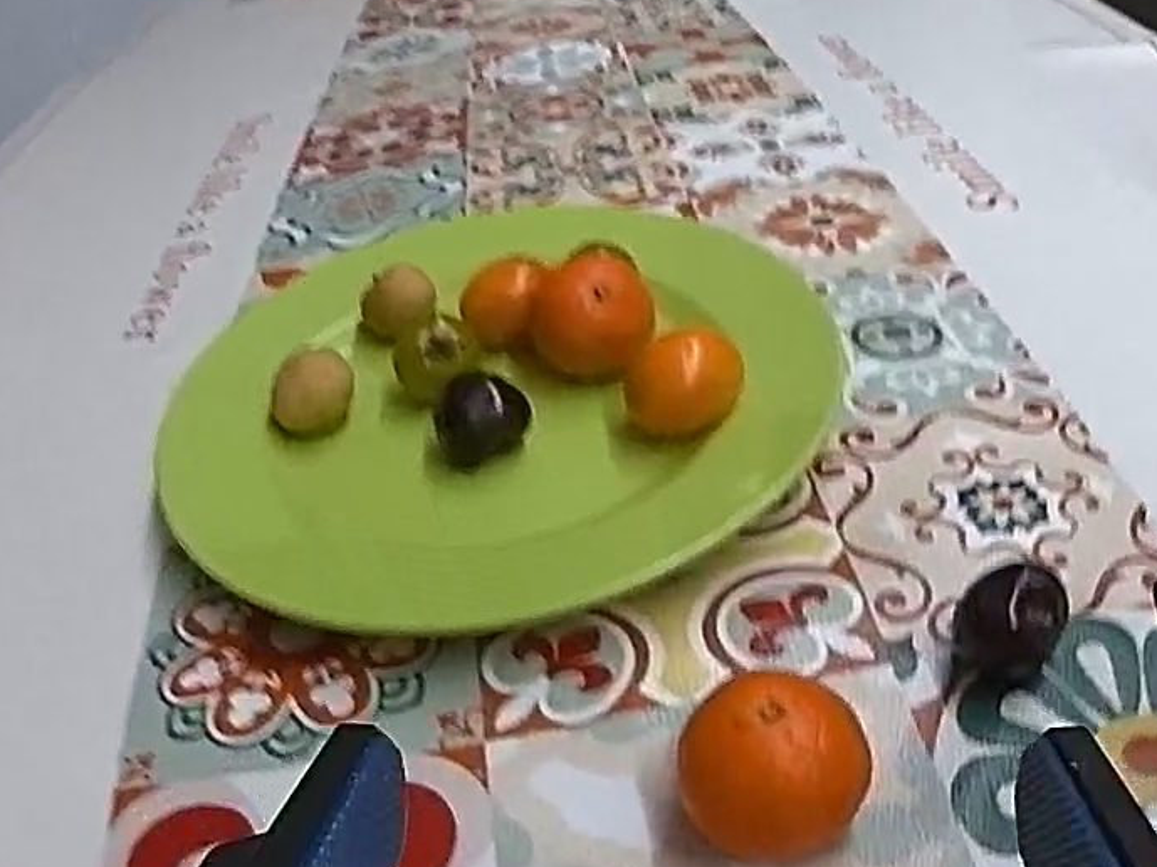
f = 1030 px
**Am I right that the orange at pixel x=773, y=751 is wider than 5 centimetres?**
No.

**Please report the distance between the lens and the green plate. In centimeters, please.**
28.1 centimetres.

**From the camera, how far is the orange at pixel x=773, y=751, in centimeters?**
19.3 centimetres.

